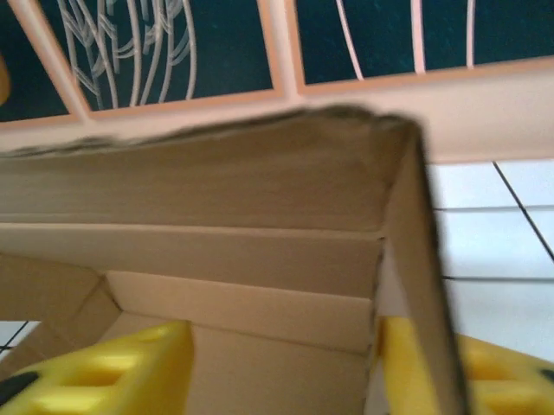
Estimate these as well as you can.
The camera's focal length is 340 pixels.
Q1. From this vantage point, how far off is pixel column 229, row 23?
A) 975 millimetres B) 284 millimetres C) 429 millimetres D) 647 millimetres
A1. C)

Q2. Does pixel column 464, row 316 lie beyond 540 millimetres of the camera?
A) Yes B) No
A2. B)

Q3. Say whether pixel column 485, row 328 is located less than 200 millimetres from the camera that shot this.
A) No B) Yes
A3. A)

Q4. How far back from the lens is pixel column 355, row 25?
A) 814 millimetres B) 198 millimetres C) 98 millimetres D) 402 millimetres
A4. D)

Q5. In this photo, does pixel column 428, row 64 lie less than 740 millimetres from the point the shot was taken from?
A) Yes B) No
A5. A)

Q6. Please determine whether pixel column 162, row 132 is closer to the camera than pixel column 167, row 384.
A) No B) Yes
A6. A)

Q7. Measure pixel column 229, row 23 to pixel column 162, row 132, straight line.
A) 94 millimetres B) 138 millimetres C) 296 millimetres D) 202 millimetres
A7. D)

